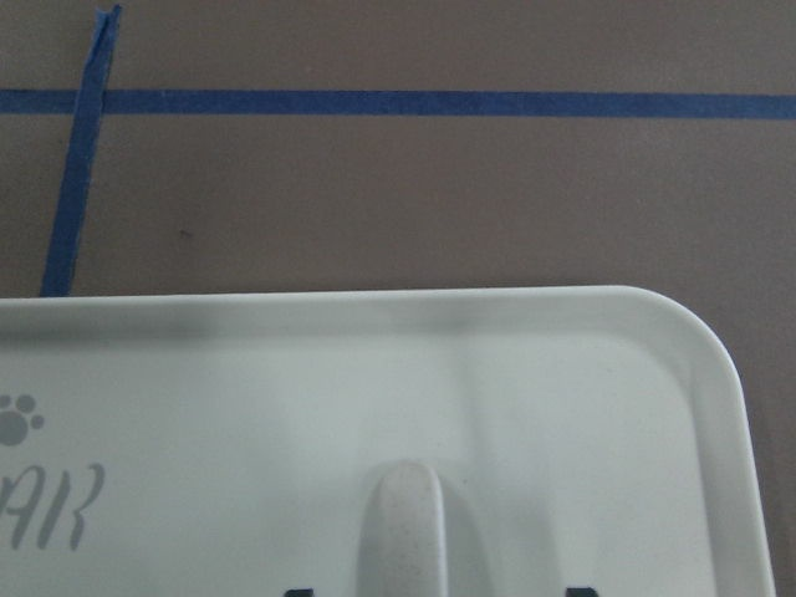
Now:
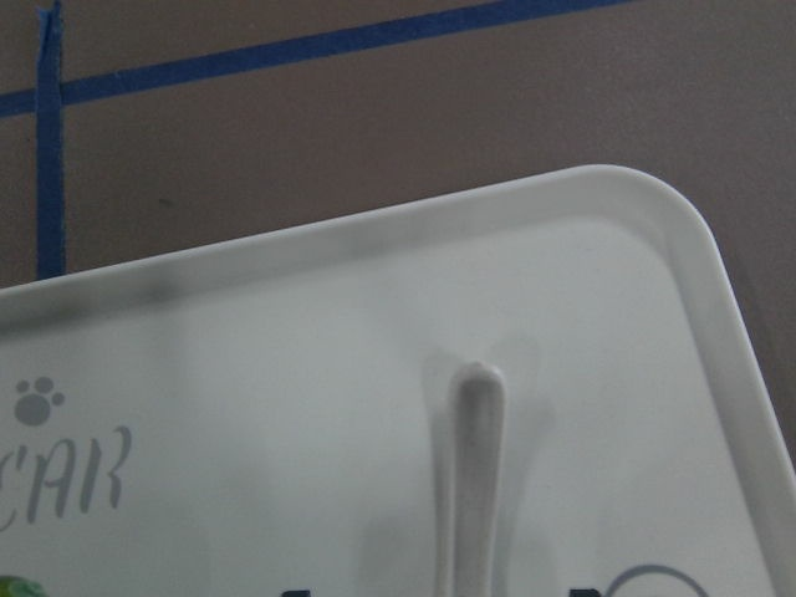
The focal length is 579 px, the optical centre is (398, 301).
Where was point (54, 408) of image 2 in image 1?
[31, 431]
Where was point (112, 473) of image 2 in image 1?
[78, 512]
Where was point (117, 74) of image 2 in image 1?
[163, 92]
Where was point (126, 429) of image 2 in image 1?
[101, 468]
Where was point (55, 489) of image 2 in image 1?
[15, 517]
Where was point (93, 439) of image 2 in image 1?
[65, 472]
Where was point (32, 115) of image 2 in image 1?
[70, 117]
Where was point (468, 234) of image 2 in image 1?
[490, 328]
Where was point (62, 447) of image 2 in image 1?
[32, 474]
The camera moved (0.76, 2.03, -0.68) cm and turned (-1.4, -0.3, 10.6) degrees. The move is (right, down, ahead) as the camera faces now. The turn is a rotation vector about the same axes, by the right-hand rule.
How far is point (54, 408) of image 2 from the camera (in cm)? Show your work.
Match in image 1: (31, 431)
Lens distortion: small
With the camera's turn undone = (31, 431) rotated by (1.4, 0.3, -10.6) degrees = (66, 480)
Shift in y = 480 - 408 = 72 px
Pixels from centre = 480 - 301 = 179 px
Depth = (focal length · move down - pixels from centre · move ahead) / shift = (579 · 2.03 - 179 · (-0.68)) / 72 = (1175.37 - (-121.72)) / 72 = 1297.09 / 72 = 18.0 cm
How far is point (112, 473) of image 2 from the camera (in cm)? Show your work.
Match in image 1: (78, 512)
Lens distortion: small
With the camera's turn undone = (78, 512) rotated by (1.4, 0.3, -10.6) degrees = (127, 550)
Shift in y = 550 - 473 = 77 px
Pixels from centre = 550 - 301 = 249 px
Depth = (focal length · move down - pixels from centre · move ahead) / shift = (579 · 2.03 - 249 · (-0.68)) / 77 = (1175.37 - (-169.32)) / 77 = 1344.69 / 77 = 17.5 cm
